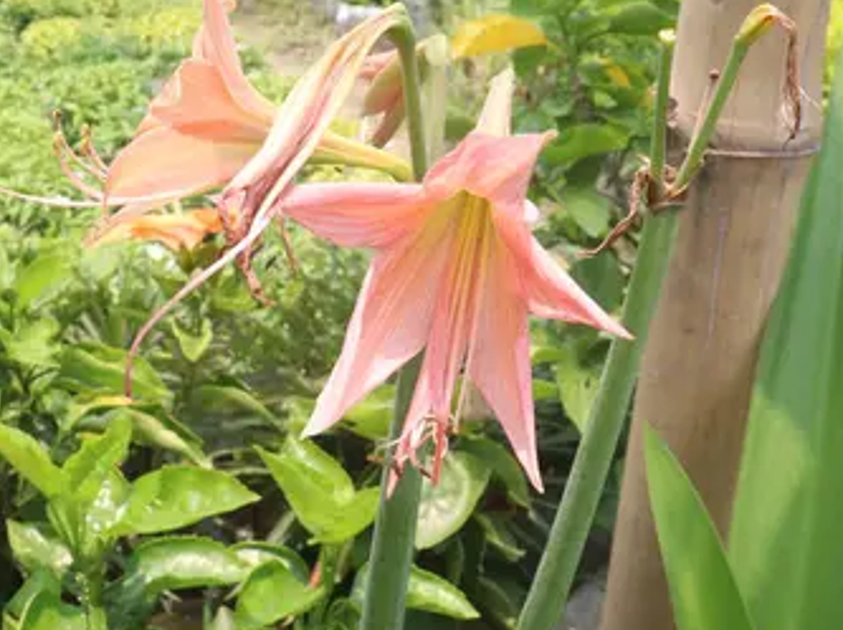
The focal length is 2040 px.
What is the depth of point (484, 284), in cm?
66.1
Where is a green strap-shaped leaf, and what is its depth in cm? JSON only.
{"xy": [821, 403], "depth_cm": 88.8}
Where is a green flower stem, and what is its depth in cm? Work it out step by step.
Pixel: (727, 87)
Edges: (674, 191), (770, 6)
Span in pixels = sqrt((770 - 674)^2 + (191 - 6)^2) = 208 px
Actual span: about 6.8 cm
Distance = focal length * actual span / span in pixels = 2040 * 6.8 / 208 = 66.7 cm
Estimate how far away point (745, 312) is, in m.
0.929
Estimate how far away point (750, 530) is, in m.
0.892
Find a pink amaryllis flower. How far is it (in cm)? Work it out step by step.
Pixel: (213, 127)
Edges: (1, 193), (391, 21)
Span in pixels = sqrt((391 - 1)^2 + (193 - 21)^2) = 426 px
Actual span: about 14.1 cm
Distance = focal length * actual span / span in pixels = 2040 * 14.1 / 426 = 67.5 cm
